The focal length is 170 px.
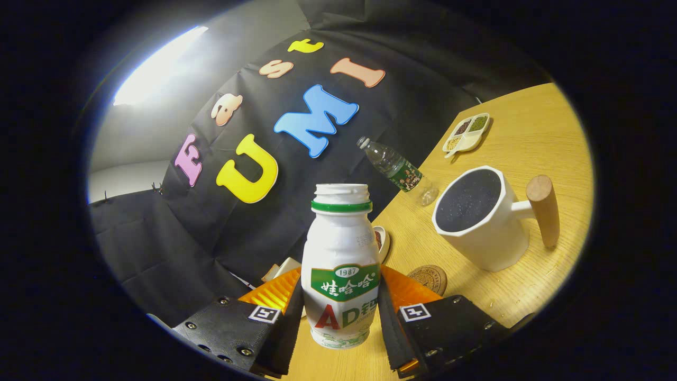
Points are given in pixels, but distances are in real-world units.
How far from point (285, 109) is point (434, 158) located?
2.385 ft

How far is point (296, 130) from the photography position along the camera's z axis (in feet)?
2.434

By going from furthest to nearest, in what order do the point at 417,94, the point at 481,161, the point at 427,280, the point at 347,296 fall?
the point at 417,94 > the point at 481,161 > the point at 427,280 > the point at 347,296

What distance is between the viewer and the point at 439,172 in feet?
1.231

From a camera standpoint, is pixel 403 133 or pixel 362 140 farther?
pixel 403 133

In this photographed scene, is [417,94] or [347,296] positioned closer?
[347,296]

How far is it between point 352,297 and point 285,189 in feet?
2.374

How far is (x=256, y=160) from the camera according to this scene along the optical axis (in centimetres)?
74.8

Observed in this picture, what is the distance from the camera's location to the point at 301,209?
75.7cm

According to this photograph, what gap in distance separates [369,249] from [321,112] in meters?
0.816

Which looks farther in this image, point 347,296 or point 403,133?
point 403,133

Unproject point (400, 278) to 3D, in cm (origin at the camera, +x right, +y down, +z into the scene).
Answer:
(4.2, 6.8, 10.9)

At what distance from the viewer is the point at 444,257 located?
0.175 metres

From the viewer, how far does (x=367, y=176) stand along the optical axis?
750 millimetres

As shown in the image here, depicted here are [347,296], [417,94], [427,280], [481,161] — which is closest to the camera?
[347,296]

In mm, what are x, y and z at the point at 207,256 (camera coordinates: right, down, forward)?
(-800, 398, 722)

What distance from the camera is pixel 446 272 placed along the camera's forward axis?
15.2cm

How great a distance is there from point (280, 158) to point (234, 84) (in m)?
0.763

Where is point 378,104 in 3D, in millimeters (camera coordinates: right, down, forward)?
(170, -520, 725)

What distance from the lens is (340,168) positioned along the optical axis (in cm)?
74.9

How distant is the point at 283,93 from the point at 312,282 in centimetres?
98.7

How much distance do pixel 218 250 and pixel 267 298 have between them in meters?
0.992

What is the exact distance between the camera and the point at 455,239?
0.088m
